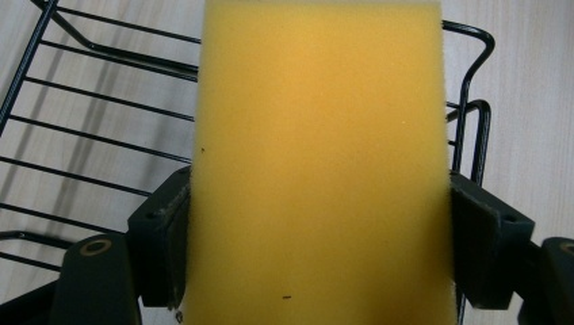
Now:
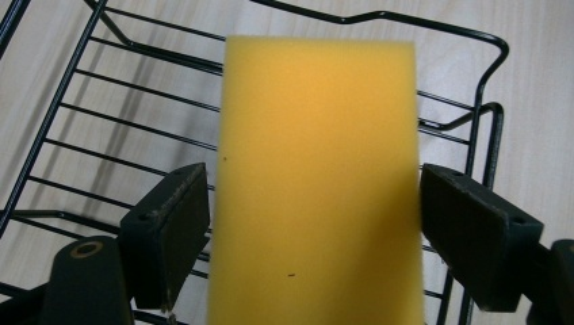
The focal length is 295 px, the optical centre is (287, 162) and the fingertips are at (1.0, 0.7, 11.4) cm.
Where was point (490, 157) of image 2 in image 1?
[477, 159]
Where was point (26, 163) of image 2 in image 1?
out of view
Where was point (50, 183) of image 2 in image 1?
[6, 203]
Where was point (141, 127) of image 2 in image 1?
[106, 141]
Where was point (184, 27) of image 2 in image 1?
[150, 29]
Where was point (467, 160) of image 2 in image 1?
[454, 161]
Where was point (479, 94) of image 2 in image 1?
[465, 90]
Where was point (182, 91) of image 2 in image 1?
[150, 97]
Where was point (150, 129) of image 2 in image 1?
[117, 142]
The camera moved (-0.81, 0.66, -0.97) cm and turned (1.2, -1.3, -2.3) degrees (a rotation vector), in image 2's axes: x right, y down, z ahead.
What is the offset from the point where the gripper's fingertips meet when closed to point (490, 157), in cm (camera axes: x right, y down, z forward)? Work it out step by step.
Same point in image 1: (477, 159)
Lens distortion: small
With the camera's turn undone = (477, 159) rotated by (-1.2, 1.3, 2.3) degrees = (487, 173)
Shift in y = 173 − 157 = 16 px
Pixels from centre = 173 − 162 = 11 px
Depth = (focal length × move down − pixels from centre × move ahead) / shift = (295 × 0.66 − 11 × (-0.97)) / 16 = (194.7 − (-10.67)) / 16 = 205.37 / 16 = 12.8 cm
Right of the camera = (x − centre x) × depth / focal length = (490 − 287) × 12.8 / 295 = 8.8 cm
Down from the camera = (y − centre y) × depth / focal length = (157 − 162) × 12.8 / 295 = -0.2 cm
Offset = (right, down, depth) − fingertips = (8.8, -0.2, 12.8) − (1.0, 0.7, 11.4) = (7.8, -0.9, 1.4) cm
Between the fingers? no
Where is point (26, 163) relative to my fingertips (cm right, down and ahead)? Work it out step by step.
Same point in image 1: out of view, so can't triangulate
Estimated depth ≈ 12.6 cm
Right of the camera ≈ -11.3 cm
Down from the camera ≈ 0.0 cm
Offset = (right, down, depth) − fingertips = (-11.3, 0.0, 12.6) − (1.0, 0.7, 11.4) = (-12.3, -0.7, 1.2) cm
Between the fingers? no
